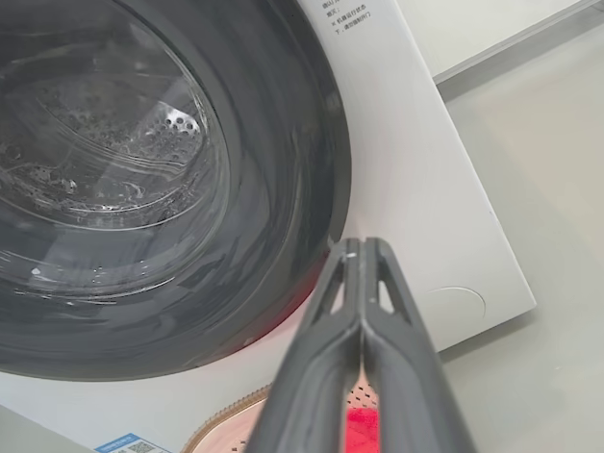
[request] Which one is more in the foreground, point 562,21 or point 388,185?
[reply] Point 388,185 is nearer the lens.
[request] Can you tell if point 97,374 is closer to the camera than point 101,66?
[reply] nope
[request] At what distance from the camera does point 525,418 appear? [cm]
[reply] Depth: 49.6 cm.
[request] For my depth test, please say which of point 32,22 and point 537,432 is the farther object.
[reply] Looks like point 537,432.
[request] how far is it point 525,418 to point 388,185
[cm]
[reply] Roughly 31.2 cm.
